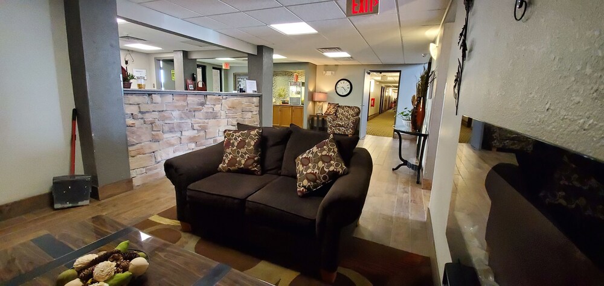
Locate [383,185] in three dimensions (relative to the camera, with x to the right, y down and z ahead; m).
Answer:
(1.12, 0.58, 3.50)

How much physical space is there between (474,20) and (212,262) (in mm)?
1762

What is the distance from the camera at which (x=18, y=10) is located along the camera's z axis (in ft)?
7.33

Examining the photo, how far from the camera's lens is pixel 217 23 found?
3.73 meters

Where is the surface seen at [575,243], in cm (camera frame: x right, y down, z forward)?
(40, 15, 37)

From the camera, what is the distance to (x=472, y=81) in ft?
3.83

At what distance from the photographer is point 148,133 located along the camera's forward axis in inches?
127

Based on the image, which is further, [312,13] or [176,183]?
[312,13]

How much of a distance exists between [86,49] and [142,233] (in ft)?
6.78

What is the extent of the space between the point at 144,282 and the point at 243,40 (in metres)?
4.41

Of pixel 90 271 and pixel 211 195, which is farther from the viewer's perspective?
pixel 211 195

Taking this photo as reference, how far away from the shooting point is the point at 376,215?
8.67ft

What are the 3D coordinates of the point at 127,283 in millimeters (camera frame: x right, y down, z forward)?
(-685, 552, 1008)

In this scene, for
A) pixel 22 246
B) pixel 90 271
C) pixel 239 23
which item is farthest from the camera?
pixel 239 23

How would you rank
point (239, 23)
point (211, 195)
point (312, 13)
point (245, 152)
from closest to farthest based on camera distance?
point (211, 195) < point (245, 152) < point (312, 13) < point (239, 23)

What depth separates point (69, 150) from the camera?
8.75 ft

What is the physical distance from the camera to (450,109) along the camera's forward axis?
1.73m

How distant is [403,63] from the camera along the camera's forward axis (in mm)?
6902

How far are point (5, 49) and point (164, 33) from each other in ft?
8.85

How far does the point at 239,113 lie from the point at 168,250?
11.9ft

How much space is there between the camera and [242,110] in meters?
4.78

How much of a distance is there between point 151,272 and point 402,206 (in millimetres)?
2483
